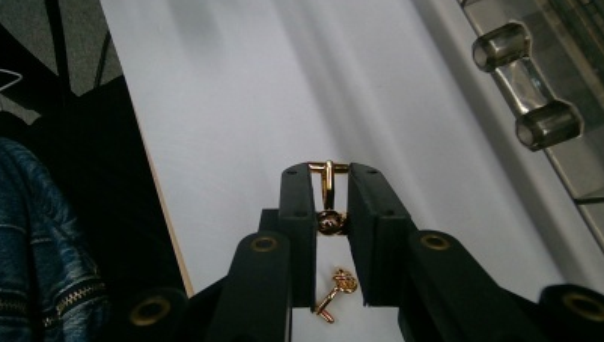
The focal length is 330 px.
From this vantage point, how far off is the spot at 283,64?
18cm.
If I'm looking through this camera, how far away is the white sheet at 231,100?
18cm.
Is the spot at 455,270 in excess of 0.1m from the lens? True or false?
False.
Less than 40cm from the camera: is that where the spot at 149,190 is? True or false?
True.
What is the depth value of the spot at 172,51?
19cm.
